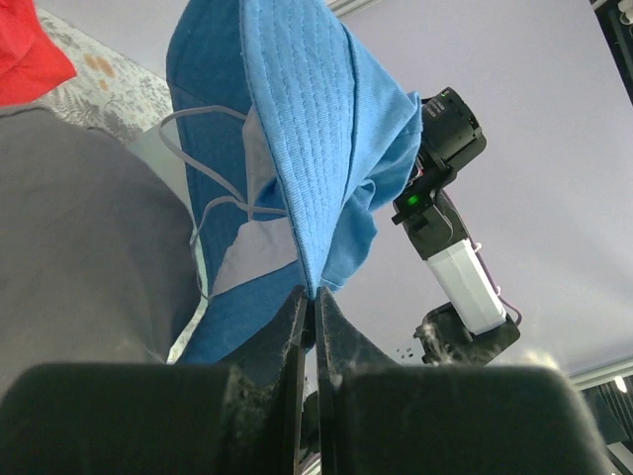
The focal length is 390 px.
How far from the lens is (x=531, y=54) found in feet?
2.86

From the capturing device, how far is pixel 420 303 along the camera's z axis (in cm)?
96.3

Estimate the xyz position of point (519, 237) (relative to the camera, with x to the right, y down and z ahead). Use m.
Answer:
(0.476, -0.013, 0.910)

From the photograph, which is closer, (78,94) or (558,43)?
(78,94)

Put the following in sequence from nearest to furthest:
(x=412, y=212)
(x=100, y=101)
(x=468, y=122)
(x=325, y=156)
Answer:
(x=325, y=156)
(x=468, y=122)
(x=412, y=212)
(x=100, y=101)

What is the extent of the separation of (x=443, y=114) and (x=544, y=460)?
14.75 inches

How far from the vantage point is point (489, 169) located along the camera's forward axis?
0.91m

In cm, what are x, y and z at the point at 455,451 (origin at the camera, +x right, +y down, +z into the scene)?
(1.1, 1.6, 3.0)

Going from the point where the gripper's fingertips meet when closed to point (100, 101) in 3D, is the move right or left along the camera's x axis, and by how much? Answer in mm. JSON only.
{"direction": "left", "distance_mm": 352}

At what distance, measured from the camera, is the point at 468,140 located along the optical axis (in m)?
0.37

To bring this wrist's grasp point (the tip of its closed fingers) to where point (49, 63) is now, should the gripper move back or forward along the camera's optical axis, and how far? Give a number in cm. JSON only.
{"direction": "forward", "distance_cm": 35.0}

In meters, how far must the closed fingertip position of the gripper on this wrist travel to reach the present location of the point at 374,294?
0.85

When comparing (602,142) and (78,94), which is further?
(602,142)

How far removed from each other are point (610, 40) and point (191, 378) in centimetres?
114.4

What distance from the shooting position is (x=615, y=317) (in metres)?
0.90

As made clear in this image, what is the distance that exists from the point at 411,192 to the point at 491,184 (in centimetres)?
59.7

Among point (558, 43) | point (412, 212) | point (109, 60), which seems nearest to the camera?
point (412, 212)

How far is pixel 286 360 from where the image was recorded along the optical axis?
0.259 ft

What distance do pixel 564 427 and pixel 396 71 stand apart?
1.00m

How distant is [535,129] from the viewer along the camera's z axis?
2.899 feet

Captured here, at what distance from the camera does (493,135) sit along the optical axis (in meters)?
0.90

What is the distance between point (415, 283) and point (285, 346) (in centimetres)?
90.8

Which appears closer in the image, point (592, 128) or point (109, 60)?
point (109, 60)

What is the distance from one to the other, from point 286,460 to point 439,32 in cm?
102.3

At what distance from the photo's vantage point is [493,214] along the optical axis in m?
0.92

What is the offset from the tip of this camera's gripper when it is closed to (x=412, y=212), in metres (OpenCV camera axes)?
(0.104, -0.051, 0.266)

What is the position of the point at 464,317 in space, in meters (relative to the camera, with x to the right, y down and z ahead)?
(0.197, 0.101, 0.523)
